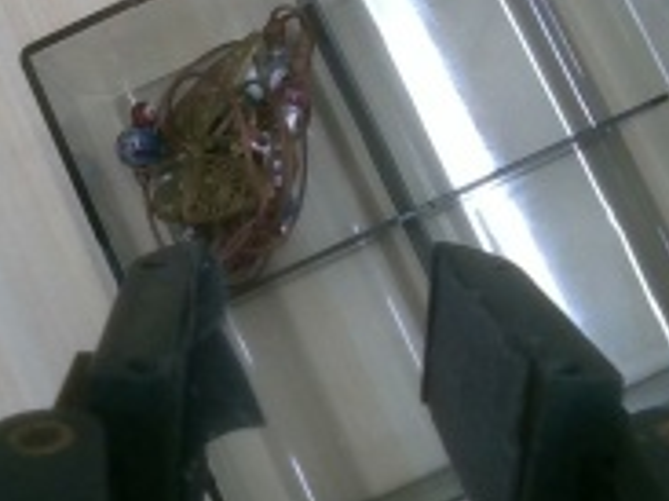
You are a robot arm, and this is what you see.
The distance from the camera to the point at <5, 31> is 198 mm.
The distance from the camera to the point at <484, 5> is 204 mm.
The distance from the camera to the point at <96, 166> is 197 mm.
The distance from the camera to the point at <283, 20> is 191 mm.
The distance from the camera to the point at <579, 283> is 200 mm.
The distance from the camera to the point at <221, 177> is 173 mm.
